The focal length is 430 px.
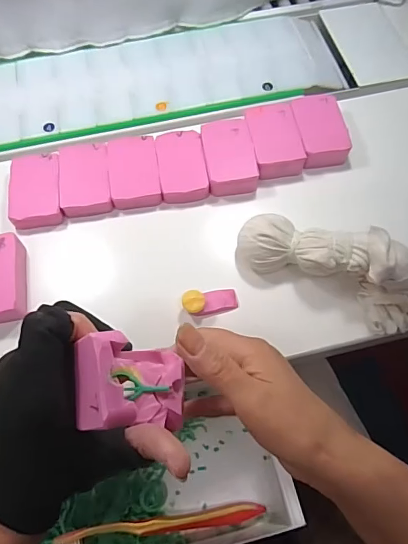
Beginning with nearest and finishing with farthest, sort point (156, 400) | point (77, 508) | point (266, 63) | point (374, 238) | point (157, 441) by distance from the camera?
point (157, 441)
point (156, 400)
point (374, 238)
point (77, 508)
point (266, 63)

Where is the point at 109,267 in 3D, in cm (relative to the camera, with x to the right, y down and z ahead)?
(-16.1, -0.7, 72.3)

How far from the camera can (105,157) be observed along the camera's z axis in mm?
404

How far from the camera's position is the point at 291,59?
468 mm

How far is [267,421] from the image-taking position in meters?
0.23

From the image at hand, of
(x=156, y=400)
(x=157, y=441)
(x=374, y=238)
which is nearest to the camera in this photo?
(x=157, y=441)

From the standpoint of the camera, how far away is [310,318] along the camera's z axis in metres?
0.36

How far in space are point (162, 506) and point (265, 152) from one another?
345 mm

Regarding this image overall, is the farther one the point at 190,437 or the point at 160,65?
the point at 160,65

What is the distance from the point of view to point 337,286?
1.197ft

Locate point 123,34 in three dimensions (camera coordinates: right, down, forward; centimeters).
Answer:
(-9.2, -27.0, 48.0)

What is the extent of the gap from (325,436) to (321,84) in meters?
0.38

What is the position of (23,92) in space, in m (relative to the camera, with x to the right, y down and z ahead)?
(-0.190, -0.189, 0.446)

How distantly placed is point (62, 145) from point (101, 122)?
0.05 m

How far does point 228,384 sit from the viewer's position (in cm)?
22.8

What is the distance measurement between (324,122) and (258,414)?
0.30 m

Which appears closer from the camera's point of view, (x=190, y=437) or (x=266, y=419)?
(x=266, y=419)

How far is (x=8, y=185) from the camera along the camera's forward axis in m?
0.40

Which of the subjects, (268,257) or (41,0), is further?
(41,0)

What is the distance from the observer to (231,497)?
0.40 metres

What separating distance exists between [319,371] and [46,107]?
42.9cm

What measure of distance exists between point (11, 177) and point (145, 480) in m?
0.32

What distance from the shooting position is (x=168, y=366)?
25.4 cm
